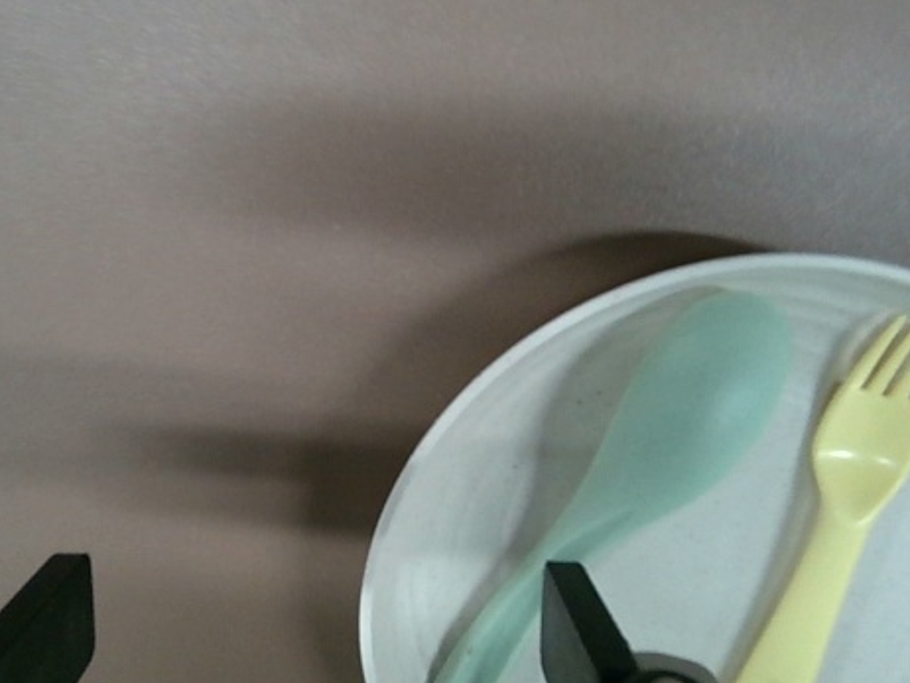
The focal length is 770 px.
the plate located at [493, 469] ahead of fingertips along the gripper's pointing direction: 0.05 m.
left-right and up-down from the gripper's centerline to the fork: Right 0.15 m; up 0.03 m.
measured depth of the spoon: 0.19 m.
